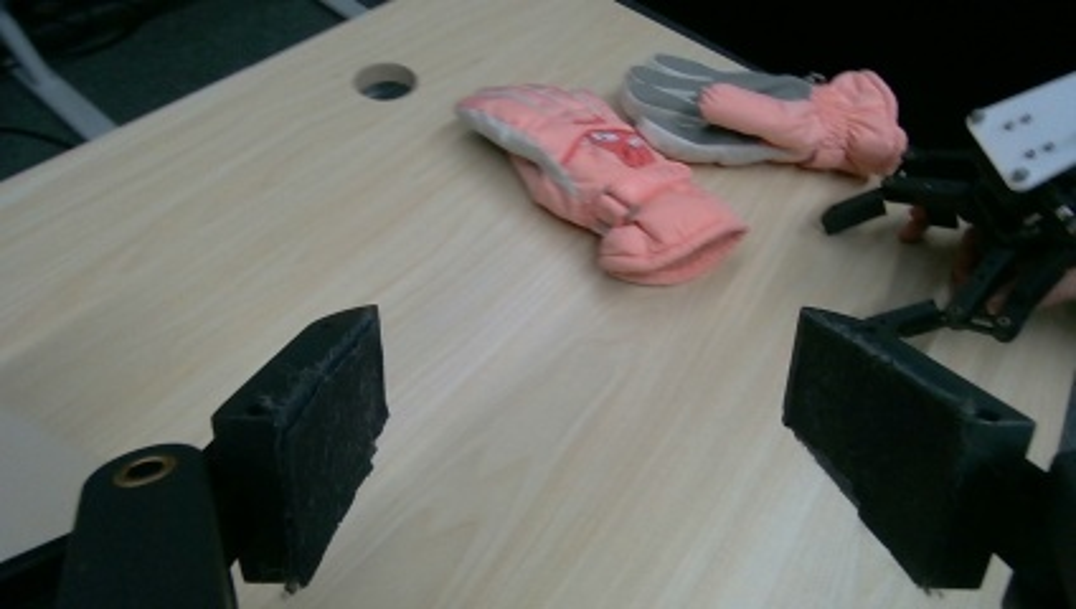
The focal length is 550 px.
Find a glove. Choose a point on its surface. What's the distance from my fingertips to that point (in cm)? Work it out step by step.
Where the fingertips would meet: pixel (585, 341), depth ≈ 11.4 cm
Glove: pixel (600, 178), depth ≈ 34.2 cm
Ahead = object depth - fingertip depth = 34.2 - 11.4 = 22.8 cm
Right of the fingertips ≈ 2.9 cm
Down from the fingertips ≈ -8.6 cm
Total distance = √(ahead² + right² + down²) = √(22.8² + 2.9² + (-8.6)²) = 24.5 cm
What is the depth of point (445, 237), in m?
0.36
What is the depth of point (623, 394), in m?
0.31
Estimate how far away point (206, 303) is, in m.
0.31
